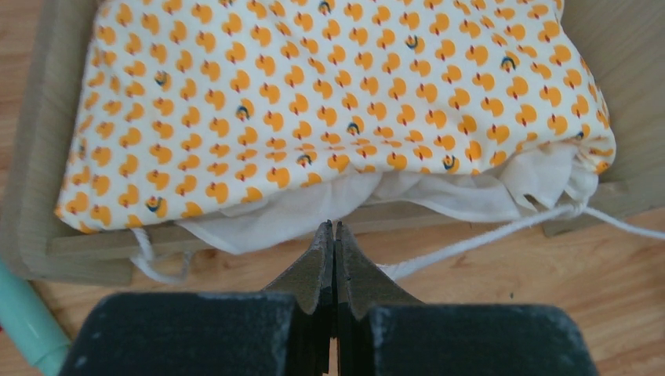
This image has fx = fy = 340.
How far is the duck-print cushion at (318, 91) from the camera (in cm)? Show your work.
Physical size ≈ 39.4 cm
Edge pixels: (77, 118), (583, 62)
Apparent size = sqrt((583 - 77)^2 + (118 - 62)^2) = 509 px
Depth = focal length * physical size / apparent size = 340 * 39.4 / 509 = 26.3 cm
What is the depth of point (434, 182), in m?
0.27
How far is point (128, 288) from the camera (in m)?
0.35
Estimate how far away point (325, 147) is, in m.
0.26
